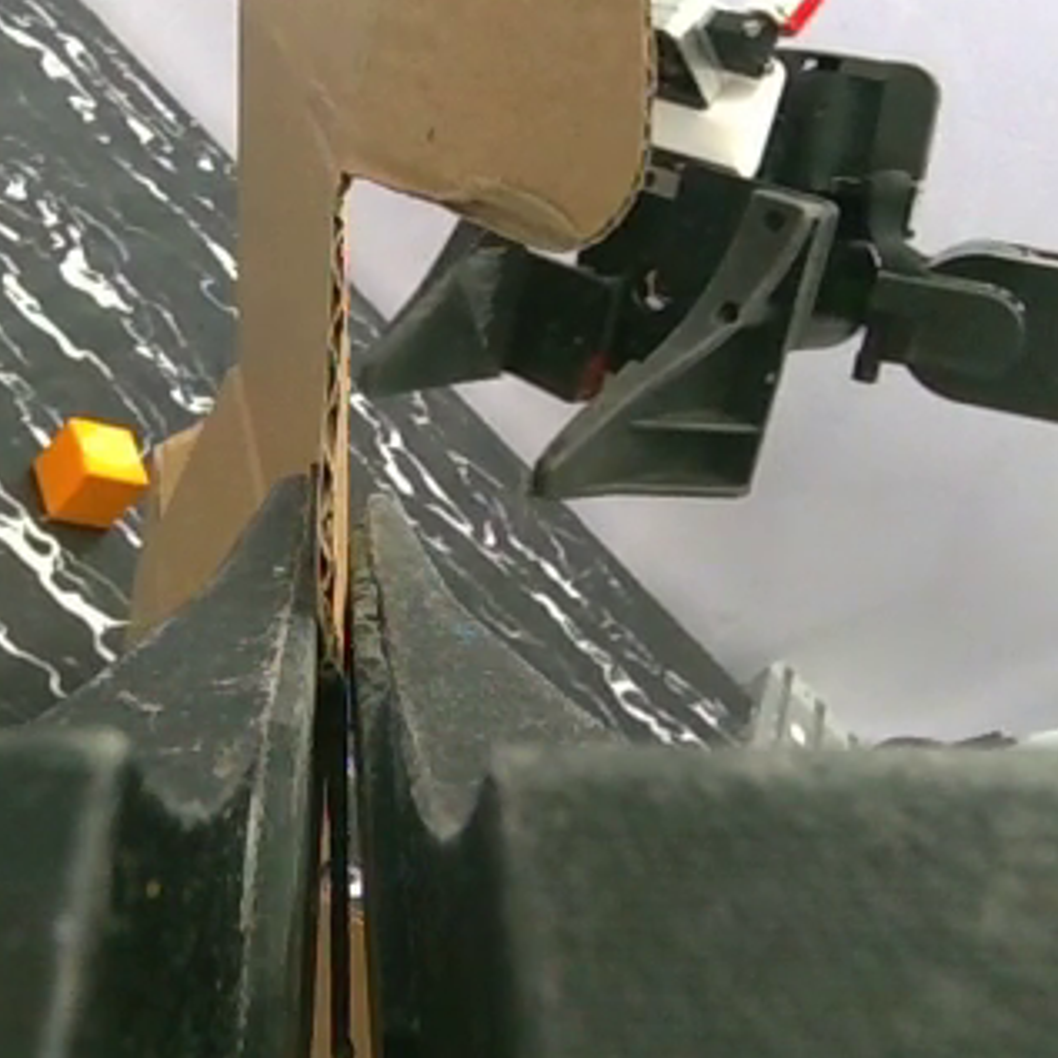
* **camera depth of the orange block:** 19.2 inches.
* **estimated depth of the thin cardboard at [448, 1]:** 4.9 inches.
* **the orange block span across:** 1.7 inches.
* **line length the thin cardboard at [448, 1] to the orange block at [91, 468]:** 15.2 inches.
